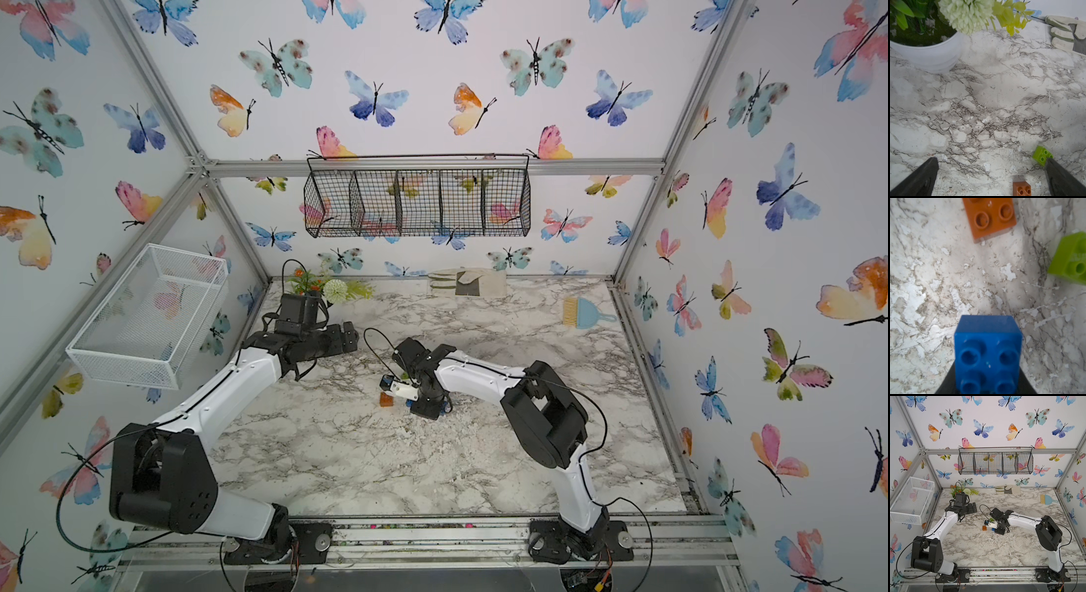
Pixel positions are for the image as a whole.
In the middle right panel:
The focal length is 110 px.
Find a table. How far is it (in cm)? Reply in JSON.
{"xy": [909, 300], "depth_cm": 10.3}
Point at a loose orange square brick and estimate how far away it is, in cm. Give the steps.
Location: (991, 216)
Edge pixels: (968, 220), (1013, 208)
Span in the image = sqrt((1013 - 968)^2 + (220 - 208)^2) = 47 px
Physical span: about 3.0 cm
Depth = focal length * physical span / span in the image = 110 * 3.0 / 47 = 7.0 cm
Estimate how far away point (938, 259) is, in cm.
9.6
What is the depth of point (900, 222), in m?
0.087
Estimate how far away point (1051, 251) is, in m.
0.101
